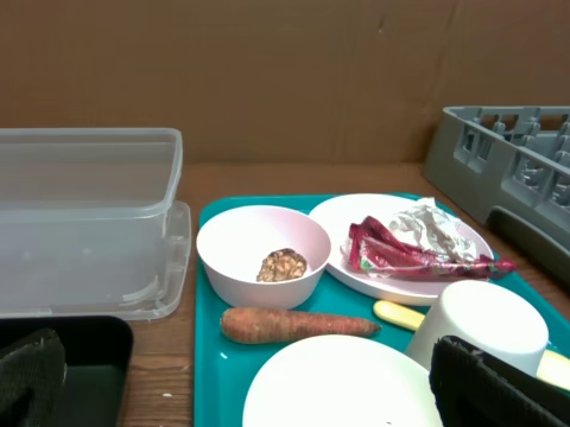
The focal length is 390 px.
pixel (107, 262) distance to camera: 11.1 inches.
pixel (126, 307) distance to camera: 12.0 inches.
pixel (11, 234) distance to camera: 10.1 inches.
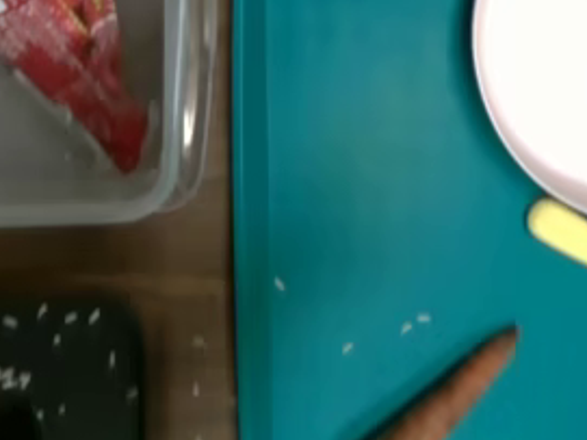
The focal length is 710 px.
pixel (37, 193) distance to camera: 13.5 inches.
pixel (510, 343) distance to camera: 14.1 inches.
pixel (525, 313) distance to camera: 14.3 inches.
